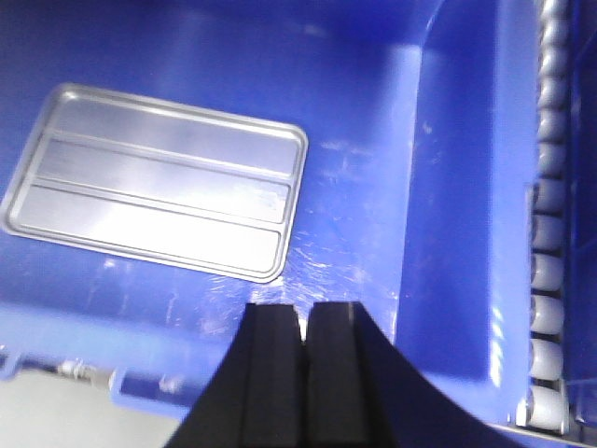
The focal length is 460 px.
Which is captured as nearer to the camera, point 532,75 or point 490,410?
point 490,410

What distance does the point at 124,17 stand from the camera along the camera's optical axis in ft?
1.544

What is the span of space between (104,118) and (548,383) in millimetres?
443

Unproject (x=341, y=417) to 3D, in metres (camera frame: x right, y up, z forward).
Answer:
(0.007, -0.033, 0.073)

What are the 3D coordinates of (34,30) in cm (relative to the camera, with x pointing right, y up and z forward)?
(-26.3, 17.7, 46.1)

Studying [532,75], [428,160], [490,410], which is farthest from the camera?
[428,160]

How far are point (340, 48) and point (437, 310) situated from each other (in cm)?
28.8

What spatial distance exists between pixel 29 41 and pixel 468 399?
1.608ft

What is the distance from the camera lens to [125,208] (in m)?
0.393

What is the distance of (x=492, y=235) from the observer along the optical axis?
0.759 ft

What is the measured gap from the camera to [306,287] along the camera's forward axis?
0.377 meters

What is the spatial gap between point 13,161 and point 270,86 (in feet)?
0.792

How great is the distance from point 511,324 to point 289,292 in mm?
193

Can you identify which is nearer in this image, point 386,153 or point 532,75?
point 532,75

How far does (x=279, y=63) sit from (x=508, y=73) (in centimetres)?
25.2

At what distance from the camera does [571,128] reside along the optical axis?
0.445m

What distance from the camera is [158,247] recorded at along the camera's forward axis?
38.1cm

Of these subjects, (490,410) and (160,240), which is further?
(160,240)

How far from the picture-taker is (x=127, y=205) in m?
0.394

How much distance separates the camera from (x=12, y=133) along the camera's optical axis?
42.1 centimetres

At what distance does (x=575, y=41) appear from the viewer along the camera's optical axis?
47.3 cm

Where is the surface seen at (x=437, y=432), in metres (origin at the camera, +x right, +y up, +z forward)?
(0.019, -0.031, 0.065)

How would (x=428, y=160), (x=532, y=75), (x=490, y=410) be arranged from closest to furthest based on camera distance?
1. (x=490, y=410)
2. (x=532, y=75)
3. (x=428, y=160)
